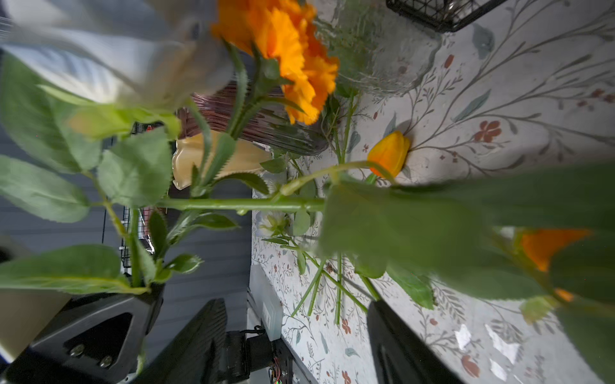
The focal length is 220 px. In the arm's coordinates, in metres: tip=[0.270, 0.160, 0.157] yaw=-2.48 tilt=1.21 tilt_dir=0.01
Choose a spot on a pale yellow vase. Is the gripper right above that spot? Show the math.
Pale yellow vase: at (248, 156)
Spot straight below the gripper: (484, 275)
Offset right in the image ≈ -0.367 m
Offset up in the image ≈ 0.162 m
Image right, in the arm's axes = (cos(yaw), sin(yaw)) = (cos(-2.48), sin(-2.48)) = (-0.789, -0.614)
Image up, in the arm's axes = (-sin(yaw), cos(yaw)) = (0.614, -0.789)
Move = offset right × image right + offset up × image up = -0.367 × (-0.789, -0.614) + 0.162 × (0.614, -0.789) = (0.389, 0.098) m
Goal = tip + move = (0.270, 0.160) + (0.389, 0.098) = (0.659, 0.258) m
Length of the move = √(0.389² + 0.098²) = 0.401 m
Lined up (within 0.02 m)? 0.401 ≥ 0.02, so no
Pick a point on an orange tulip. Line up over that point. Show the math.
Orange tulip: at (387, 154)
Spot straight below the gripper: (484, 275)
Offset right in the image ≈ -0.061 m
Offset up in the image ≈ 0.099 m
Image right, in the arm's axes = (cos(yaw), sin(yaw)) = (cos(-2.48), sin(-2.48)) = (-0.789, -0.614)
Image up, in the arm's axes = (-sin(yaw), cos(yaw)) = (0.614, -0.789)
Move = offset right × image right + offset up × image up = -0.061 × (-0.789, -0.614) + 0.099 × (0.614, -0.789) = (0.109, -0.041) m
Goal = tip + move = (0.270, 0.160) + (0.109, -0.041) = (0.379, 0.119) m
Length of the move = √(0.109² + (-0.041)²) = 0.116 m
Lined up before the move (within 0.02 m)? 0.116 ≥ 0.02, so no
